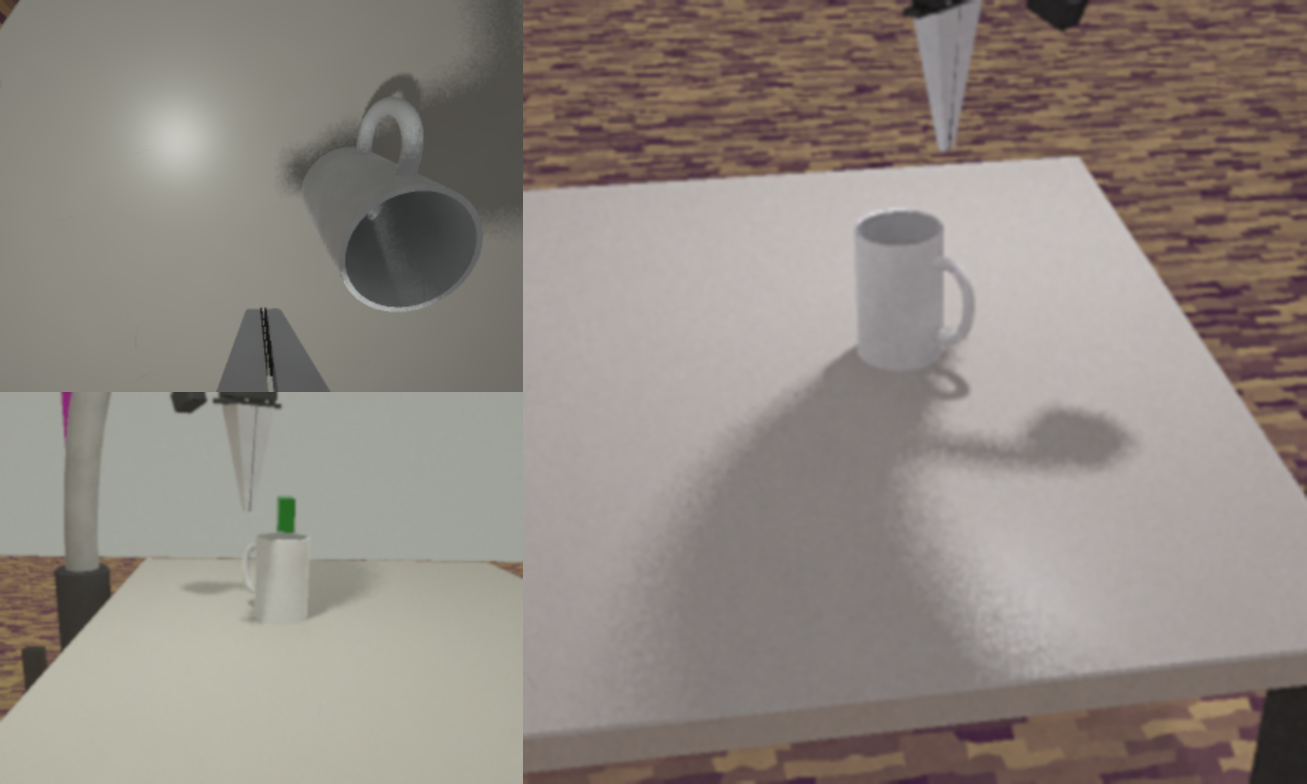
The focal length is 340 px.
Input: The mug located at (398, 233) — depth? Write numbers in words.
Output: twenty-five centimetres
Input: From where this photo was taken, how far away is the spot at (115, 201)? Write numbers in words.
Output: twenty-seven centimetres
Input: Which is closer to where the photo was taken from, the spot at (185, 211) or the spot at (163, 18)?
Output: the spot at (163, 18)
